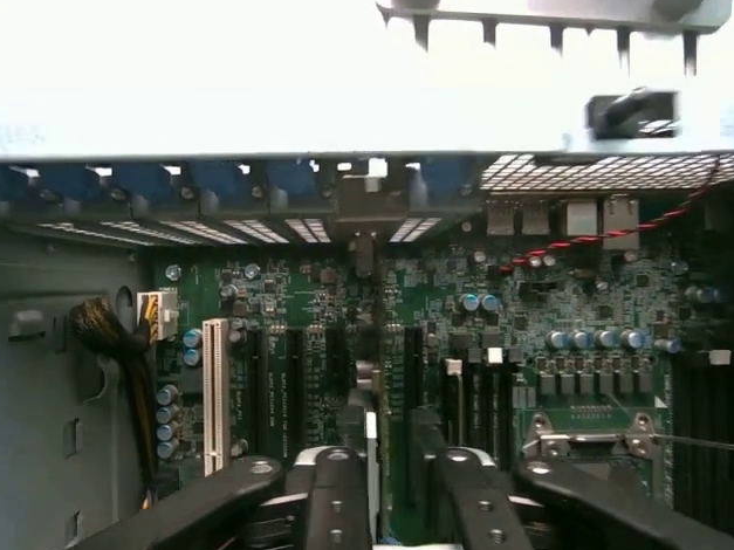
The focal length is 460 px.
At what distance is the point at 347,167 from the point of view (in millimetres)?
134

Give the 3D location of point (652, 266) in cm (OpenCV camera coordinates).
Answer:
(15.4, -0.5, 24.8)

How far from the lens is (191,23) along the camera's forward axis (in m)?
0.26

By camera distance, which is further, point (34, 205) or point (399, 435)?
point (399, 435)

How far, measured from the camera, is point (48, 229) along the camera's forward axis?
0.503ft

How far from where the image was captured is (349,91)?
3.69 inches

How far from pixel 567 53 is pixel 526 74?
28 mm

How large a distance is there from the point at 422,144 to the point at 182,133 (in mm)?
49

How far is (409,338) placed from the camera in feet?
0.78

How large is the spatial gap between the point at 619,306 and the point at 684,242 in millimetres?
49

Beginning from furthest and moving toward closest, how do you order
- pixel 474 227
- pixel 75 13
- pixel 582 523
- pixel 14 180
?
pixel 75 13, pixel 474 227, pixel 14 180, pixel 582 523

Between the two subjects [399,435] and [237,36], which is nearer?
[399,435]

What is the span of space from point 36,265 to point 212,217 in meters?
0.08

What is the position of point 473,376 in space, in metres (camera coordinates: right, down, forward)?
(0.054, 0.052, 0.235)

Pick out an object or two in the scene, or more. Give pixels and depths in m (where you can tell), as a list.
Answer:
- gpu [371,430]
- red twisted wire [598,238]
- CPU socket [588,434]: 0.242 m

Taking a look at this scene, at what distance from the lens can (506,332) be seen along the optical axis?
0.24 m

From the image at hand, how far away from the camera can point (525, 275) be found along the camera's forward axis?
9.65 inches

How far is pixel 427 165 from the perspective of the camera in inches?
4.84
